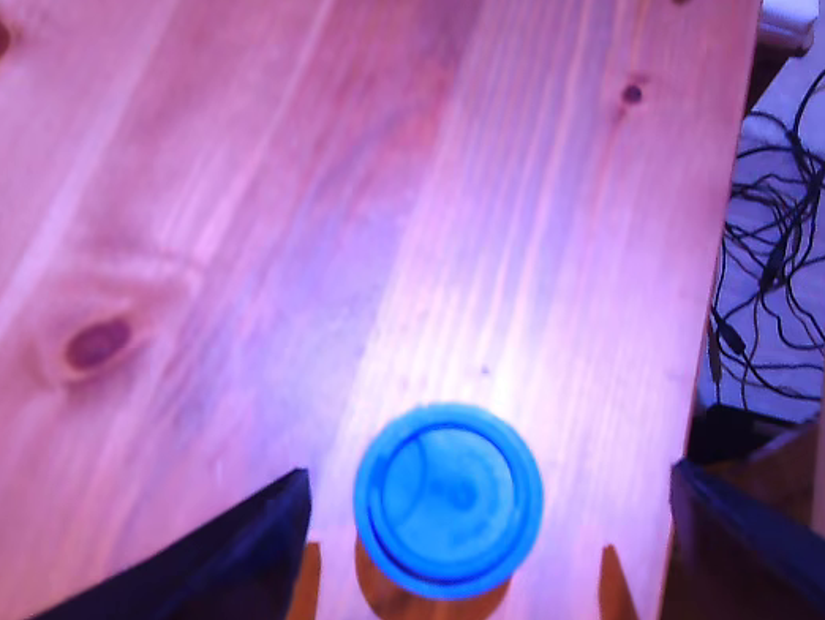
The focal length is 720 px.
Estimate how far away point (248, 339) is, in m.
0.184
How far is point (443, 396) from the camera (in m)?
0.182
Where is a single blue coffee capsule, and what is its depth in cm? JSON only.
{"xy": [449, 497], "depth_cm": 13.6}
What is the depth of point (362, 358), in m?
0.184
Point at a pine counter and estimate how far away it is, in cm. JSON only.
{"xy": [266, 181], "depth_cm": 19.9}
